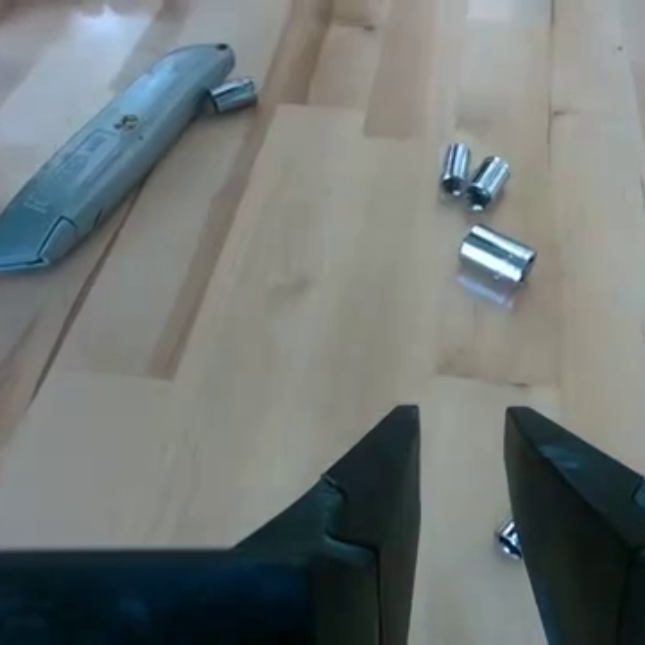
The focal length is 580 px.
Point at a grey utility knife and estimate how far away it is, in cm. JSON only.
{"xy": [77, 187], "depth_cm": 22.4}
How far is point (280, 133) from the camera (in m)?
0.270
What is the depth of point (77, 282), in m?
0.219
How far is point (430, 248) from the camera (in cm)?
23.3
